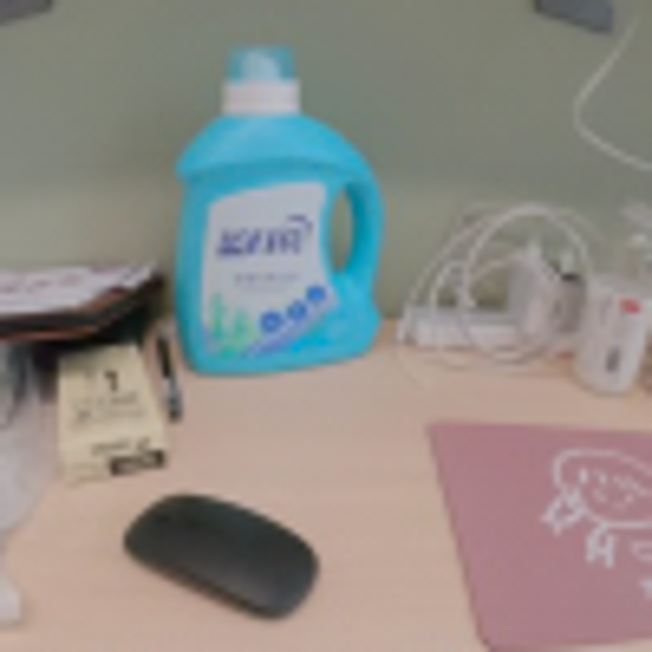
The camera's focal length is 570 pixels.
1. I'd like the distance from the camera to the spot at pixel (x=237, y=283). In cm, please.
45.6cm
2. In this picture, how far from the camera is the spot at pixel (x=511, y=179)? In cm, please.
56.3cm
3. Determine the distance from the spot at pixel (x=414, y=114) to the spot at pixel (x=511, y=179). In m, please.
0.120m
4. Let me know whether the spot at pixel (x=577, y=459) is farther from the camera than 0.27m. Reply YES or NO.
YES
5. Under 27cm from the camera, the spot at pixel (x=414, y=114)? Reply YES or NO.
NO
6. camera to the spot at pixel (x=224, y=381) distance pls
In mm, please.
484mm
